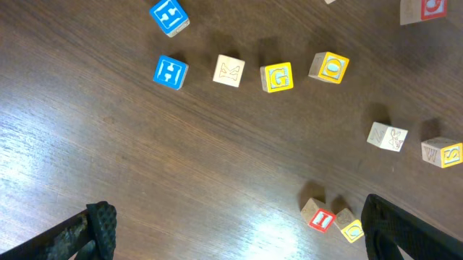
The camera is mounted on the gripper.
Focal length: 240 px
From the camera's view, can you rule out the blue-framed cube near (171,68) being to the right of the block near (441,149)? yes
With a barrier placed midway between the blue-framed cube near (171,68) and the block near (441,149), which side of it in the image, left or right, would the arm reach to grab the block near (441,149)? right
